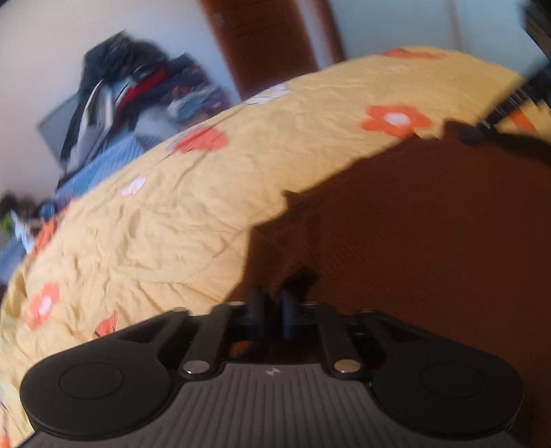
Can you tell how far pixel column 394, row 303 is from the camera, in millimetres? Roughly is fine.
~138 mm

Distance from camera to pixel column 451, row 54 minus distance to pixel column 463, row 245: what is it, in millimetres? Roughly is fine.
~287 mm

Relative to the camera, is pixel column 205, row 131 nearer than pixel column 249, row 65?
yes

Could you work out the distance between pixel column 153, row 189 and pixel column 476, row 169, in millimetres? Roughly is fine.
~410 mm

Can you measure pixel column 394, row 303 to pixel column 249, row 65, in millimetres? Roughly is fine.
~2473 mm

